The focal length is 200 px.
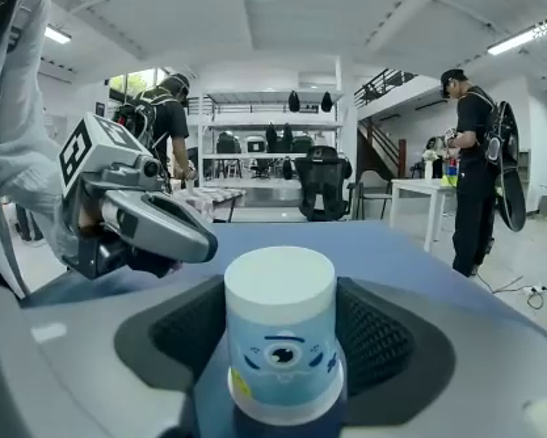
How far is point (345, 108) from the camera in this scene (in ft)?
8.248

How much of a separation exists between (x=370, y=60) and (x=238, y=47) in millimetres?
2254

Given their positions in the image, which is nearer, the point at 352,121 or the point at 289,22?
the point at 289,22

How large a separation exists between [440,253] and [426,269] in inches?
86.47

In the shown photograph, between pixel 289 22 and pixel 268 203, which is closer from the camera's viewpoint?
pixel 289 22

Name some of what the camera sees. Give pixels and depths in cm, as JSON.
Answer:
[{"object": "cup", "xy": [283, 340], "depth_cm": 8.6}]

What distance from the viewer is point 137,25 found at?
63.61 inches

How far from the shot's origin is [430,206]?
4.461 feet

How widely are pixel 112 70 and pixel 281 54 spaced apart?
3.227 m

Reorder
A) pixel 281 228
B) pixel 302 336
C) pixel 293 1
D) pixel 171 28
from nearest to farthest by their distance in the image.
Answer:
pixel 302 336
pixel 281 228
pixel 293 1
pixel 171 28

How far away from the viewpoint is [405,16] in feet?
4.169

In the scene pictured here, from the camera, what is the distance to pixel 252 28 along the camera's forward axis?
2019 millimetres

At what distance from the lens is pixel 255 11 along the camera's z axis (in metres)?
1.661

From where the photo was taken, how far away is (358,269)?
0.293 meters

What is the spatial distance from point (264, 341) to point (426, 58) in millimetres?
4559

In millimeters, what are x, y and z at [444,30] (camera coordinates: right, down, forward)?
(2444, -2539, 1432)

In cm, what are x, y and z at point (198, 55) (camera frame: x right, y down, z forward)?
(-130.7, -265.9, 252.0)

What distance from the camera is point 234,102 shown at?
269.3 cm
